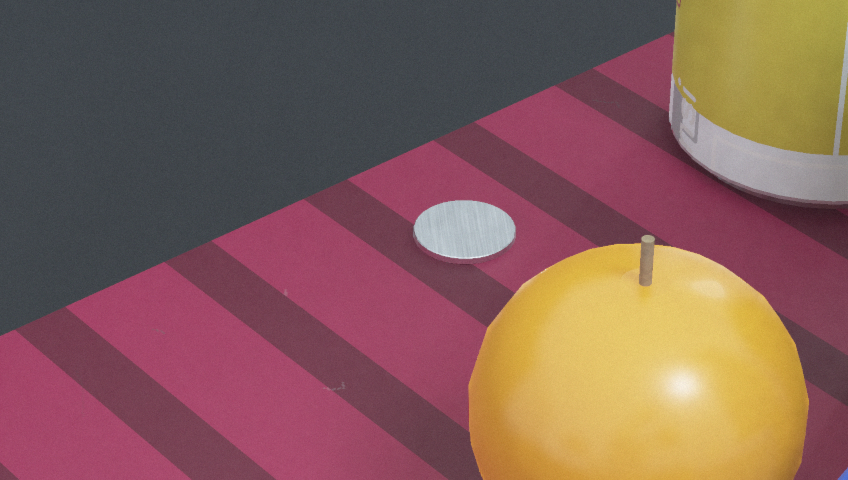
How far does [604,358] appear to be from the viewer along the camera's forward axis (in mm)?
477

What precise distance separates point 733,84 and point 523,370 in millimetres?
146

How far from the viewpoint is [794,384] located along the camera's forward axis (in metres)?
0.490

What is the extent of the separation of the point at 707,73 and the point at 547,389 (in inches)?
6.10

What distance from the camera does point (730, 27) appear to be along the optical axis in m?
0.599

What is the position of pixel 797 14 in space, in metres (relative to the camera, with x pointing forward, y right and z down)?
(0.586, 0.085, -0.051)

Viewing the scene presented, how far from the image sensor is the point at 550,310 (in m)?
0.488

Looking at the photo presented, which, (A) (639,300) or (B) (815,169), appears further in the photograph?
(B) (815,169)

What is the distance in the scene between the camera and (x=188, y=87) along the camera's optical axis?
933 millimetres

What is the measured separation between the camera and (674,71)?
2.073 feet

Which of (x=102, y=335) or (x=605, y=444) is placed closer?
(x=605, y=444)

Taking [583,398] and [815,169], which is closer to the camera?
[583,398]

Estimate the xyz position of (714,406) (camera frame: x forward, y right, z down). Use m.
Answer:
(0.475, 0.054, 0.031)

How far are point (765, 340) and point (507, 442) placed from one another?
0.053 m

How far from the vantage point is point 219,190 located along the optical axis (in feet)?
3.174

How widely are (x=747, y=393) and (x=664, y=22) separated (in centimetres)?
63.4

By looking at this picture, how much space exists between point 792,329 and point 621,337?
111 mm

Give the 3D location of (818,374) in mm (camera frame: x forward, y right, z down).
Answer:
(565, 87, 30)

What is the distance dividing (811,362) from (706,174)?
3.04 inches

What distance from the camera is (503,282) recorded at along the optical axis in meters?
0.593

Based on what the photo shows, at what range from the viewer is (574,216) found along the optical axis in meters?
0.616
